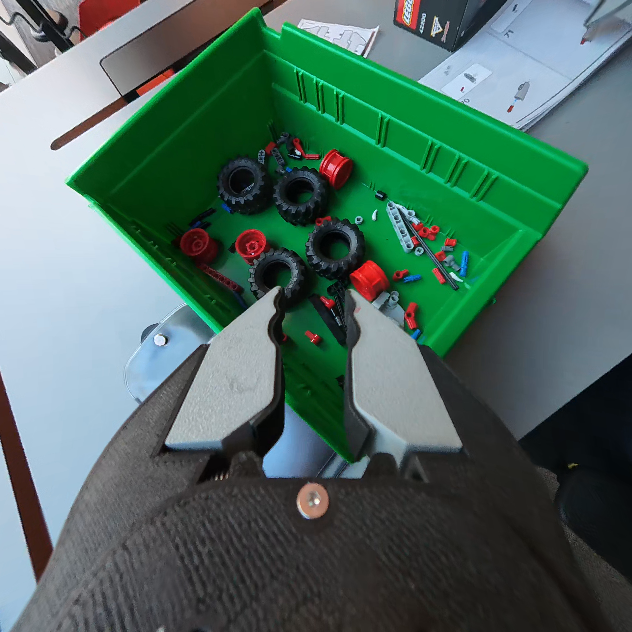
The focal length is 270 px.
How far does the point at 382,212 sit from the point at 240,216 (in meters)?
0.15

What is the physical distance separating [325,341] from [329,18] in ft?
1.43

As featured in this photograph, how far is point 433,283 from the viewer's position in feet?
0.81

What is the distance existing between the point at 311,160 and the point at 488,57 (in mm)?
232

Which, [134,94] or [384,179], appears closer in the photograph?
[384,179]

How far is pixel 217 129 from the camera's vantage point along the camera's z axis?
0.26 meters

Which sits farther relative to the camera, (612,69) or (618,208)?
(612,69)

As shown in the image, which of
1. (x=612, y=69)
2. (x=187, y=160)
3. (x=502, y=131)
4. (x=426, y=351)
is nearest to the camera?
(x=426, y=351)

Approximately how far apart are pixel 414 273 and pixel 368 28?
343mm

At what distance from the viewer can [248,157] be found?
27.1 cm

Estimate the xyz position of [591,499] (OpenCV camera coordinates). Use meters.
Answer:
(0.283, 0.188, 0.273)

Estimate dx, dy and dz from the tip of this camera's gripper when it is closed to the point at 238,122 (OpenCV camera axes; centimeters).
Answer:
(-7.7, -17.9, 11.4)

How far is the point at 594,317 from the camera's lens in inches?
8.83

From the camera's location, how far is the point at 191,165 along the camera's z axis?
0.26 m

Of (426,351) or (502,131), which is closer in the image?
(426,351)

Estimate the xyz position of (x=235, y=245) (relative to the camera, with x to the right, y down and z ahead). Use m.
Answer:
(-0.084, -0.074, 0.278)

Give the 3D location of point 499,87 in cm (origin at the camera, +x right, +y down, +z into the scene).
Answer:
(19.9, -24.8, 28.8)

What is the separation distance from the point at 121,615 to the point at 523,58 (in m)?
0.48

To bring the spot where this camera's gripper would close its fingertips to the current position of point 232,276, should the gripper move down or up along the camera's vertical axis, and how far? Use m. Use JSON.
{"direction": "up", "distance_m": 0.026}

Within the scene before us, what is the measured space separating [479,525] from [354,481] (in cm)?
2.2

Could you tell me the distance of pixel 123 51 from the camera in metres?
0.39

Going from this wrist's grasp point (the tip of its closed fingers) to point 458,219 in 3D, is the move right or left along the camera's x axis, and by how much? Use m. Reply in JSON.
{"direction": "right", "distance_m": 0.125}

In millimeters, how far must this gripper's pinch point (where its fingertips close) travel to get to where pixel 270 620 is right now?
129

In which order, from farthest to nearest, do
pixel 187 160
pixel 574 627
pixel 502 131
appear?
1. pixel 187 160
2. pixel 502 131
3. pixel 574 627

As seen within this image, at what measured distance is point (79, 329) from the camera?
0.934 feet

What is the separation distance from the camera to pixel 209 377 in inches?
3.18

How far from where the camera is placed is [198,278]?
0.749 ft
